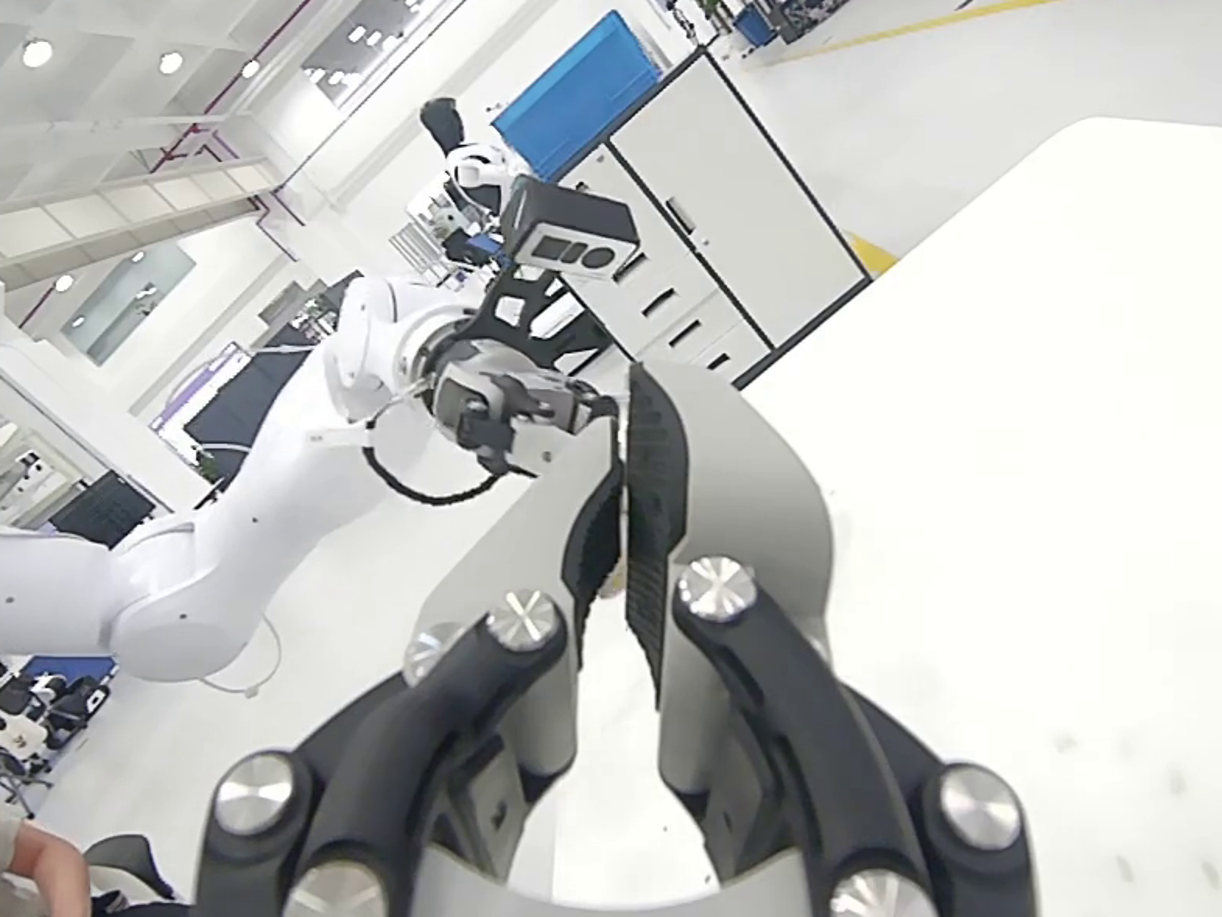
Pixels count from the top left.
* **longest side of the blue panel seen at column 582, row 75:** 52 centimeters.
